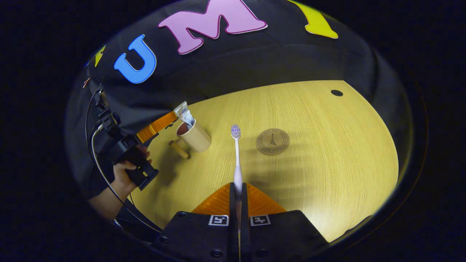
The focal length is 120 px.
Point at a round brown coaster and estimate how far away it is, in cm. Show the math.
Pixel: (272, 142)
Endpoints: (256, 141), (289, 141)
Span in the image = 289 - 256 = 33 px
True span ≈ 9.3 cm
Depth = focal length * true span / span in the image = 120 * 9.3 / 33 = 33.8 cm
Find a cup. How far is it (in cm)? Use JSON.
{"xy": [194, 137], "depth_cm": 33.1}
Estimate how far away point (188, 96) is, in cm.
59.8
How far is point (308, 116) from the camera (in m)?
0.319
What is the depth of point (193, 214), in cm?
6.3
